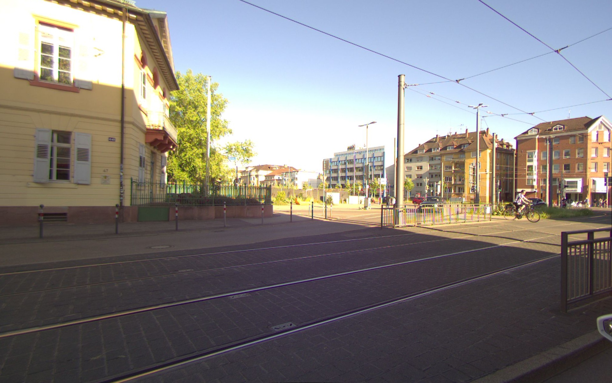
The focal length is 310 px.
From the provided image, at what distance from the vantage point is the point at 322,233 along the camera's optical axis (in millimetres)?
10371

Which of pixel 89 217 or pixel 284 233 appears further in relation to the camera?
pixel 89 217

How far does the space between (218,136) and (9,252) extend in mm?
46826

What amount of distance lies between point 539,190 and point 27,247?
9586 centimetres

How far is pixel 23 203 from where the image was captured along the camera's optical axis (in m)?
12.1

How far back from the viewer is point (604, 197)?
7106 centimetres

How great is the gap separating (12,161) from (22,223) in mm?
2295

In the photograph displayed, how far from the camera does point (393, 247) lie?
7967 mm

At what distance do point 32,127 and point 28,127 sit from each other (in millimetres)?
102

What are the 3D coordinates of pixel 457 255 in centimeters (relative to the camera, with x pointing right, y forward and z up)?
(338, 713, -135)

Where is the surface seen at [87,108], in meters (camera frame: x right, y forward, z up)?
(-9.22, 13.08, 3.42)

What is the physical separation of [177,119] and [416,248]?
175 feet

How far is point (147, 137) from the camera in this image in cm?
1631

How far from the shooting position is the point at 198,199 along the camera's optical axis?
635 inches

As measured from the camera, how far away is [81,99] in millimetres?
12970

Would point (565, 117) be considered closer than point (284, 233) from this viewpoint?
No

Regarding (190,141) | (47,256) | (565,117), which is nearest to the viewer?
(47,256)

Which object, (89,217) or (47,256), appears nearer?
(47,256)

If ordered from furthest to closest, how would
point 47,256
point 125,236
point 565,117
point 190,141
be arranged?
point 565,117 > point 190,141 > point 125,236 > point 47,256

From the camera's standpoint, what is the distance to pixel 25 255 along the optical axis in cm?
685

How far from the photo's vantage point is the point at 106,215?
532 inches

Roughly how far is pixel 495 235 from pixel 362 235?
4520mm

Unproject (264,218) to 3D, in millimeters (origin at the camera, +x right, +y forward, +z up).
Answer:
(-2269, 16212, -1232)
